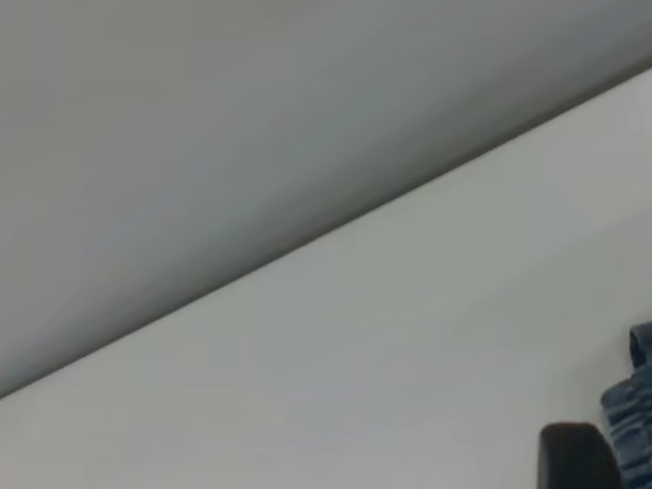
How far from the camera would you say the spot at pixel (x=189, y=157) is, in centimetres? about 54.6 centimetres
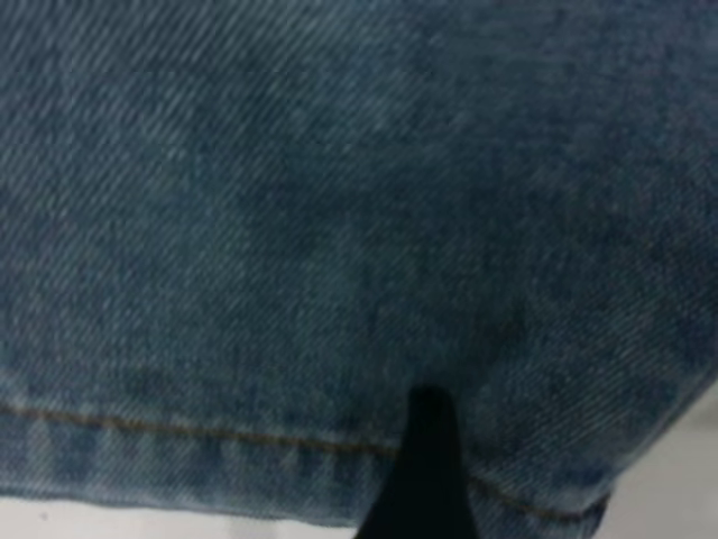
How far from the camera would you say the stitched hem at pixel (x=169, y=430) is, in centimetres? about 11.7 centimetres
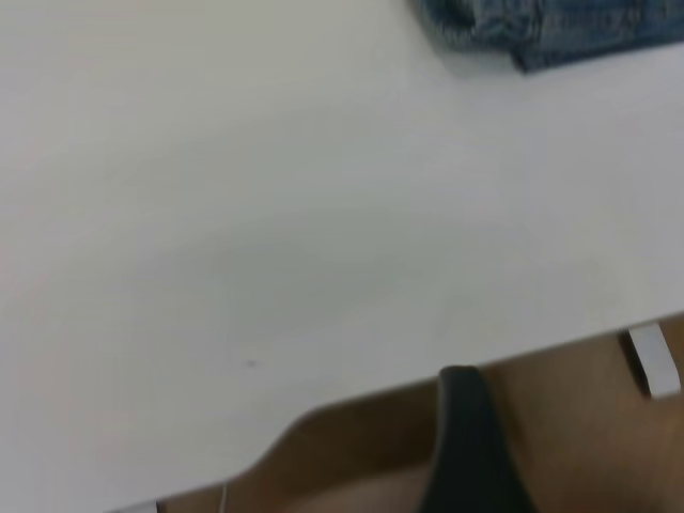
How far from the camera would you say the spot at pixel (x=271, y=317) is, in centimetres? about 39.6 centimetres
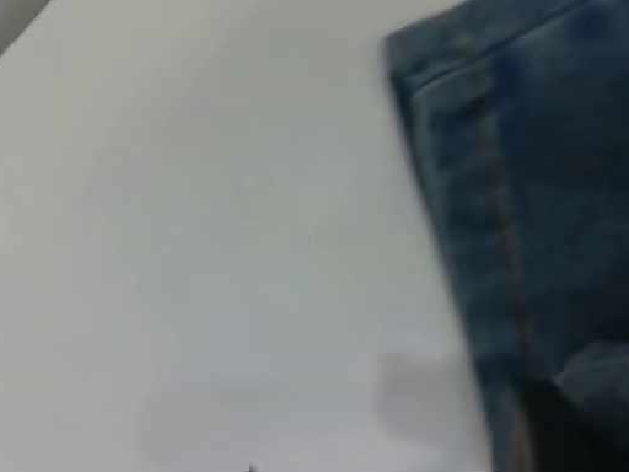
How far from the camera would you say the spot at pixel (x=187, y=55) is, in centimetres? about 22.3 centimetres
